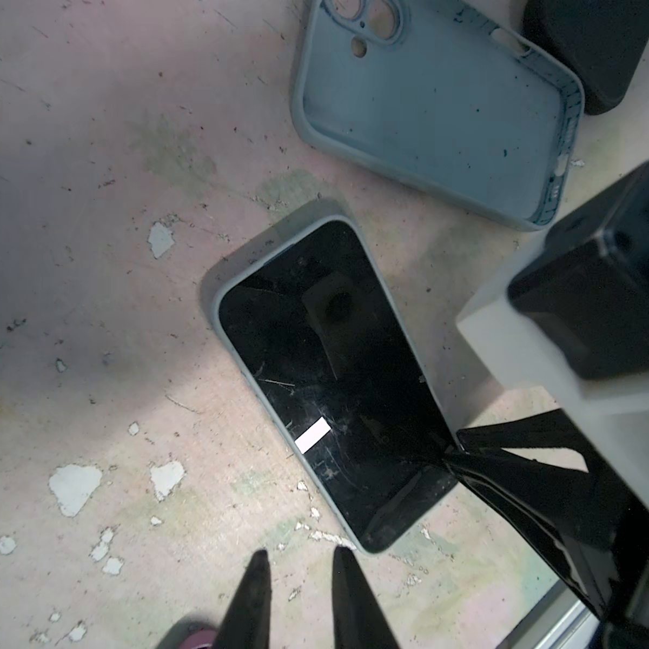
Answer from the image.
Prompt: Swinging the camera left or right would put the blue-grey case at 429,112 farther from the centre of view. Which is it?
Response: left

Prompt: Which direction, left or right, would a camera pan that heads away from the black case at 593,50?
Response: left

